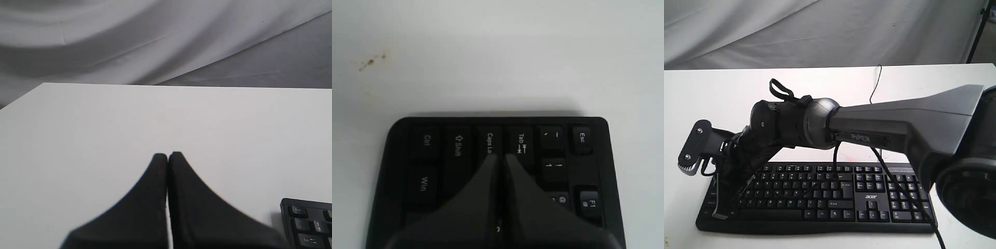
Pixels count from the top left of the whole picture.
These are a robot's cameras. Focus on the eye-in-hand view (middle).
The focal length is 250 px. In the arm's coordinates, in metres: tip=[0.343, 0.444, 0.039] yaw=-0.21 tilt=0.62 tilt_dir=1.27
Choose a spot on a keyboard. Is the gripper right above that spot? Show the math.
Keyboard: at (436, 150)
Spot straight below the gripper: (493, 185)
Gap right in the picture: about -0.036 m
Gap up in the picture: about 0.019 m
Picture right, in the arm's axes = (cos(yaw), sin(yaw)) = (cos(-0.21), sin(-0.21)) = (0.978, -0.208)
Picture up, in the arm's axes = (-sin(yaw), cos(yaw)) = (0.208, 0.978)
Move = gap right * picture right + gap up * picture up = -0.036 * (0.978, -0.208) + 0.019 * (0.208, 0.978) = (-0.031, 0.026) m
Goal = tip + move = (0.343, 0.444) + (-0.031, 0.026) = (0.312, 0.470) m
Distance to move = sqrt((-0.031)^2 + 0.026^2) = 0.040 m
Lined up (within 0.02 m)? 0.040 >= 0.02, so no
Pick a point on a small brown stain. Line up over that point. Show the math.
Small brown stain: at (369, 62)
Spot straight below the gripper: (493, 185)
Gap right in the picture: about -0.091 m
Gap up in the picture: about 0.084 m
Picture right, in the arm's axes = (cos(yaw), sin(yaw)) = (cos(-0.21), sin(-0.21)) = (0.978, -0.208)
Picture up, in the arm's axes = (-sin(yaw), cos(yaw)) = (0.208, 0.978)
Move = gap right * picture right + gap up * picture up = -0.091 * (0.978, -0.208) + 0.084 * (0.208, 0.978) = (-0.072, 0.101) m
Goal = tip + move = (0.343, 0.444) + (-0.072, 0.101) = (0.271, 0.545) m
Distance to move = sqrt((-0.072)^2 + 0.101^2) = 0.124 m
Lined up already (within 0.02 m)? 0.124 >= 0.02, so no
